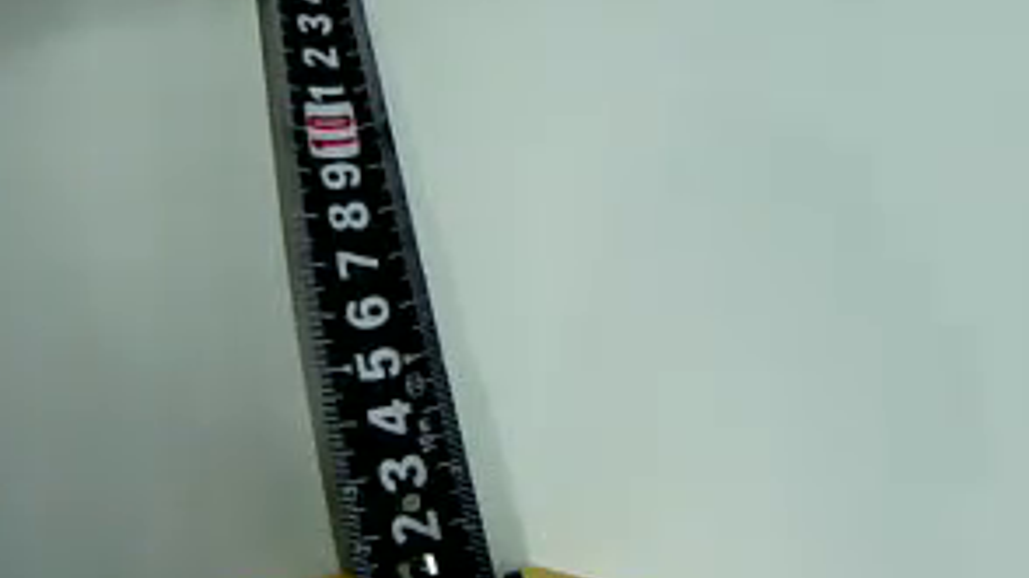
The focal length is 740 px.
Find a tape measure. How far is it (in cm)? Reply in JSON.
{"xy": [400, 481], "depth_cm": 11.5}
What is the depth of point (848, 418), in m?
0.134
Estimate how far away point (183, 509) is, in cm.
13.0
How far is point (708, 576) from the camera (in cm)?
12.3
